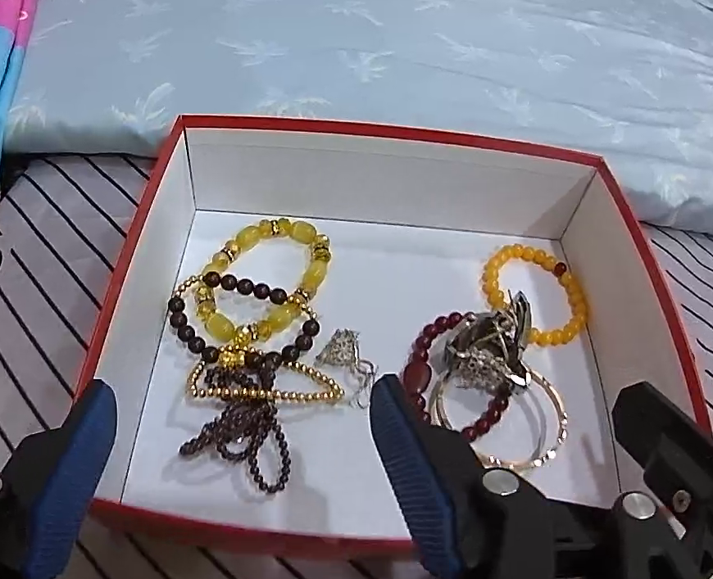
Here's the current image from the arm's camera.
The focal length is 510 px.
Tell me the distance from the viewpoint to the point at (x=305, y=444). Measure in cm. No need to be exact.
20 cm or so.
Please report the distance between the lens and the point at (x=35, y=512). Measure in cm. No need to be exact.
I'd say 6 cm.
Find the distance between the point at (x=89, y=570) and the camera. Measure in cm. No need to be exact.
The camera is 15 cm from the point at (x=89, y=570).
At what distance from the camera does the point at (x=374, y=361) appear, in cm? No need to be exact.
Roughly 23 cm.
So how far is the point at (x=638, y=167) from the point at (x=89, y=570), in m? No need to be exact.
~0.38 m
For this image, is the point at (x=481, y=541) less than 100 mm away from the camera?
Yes.
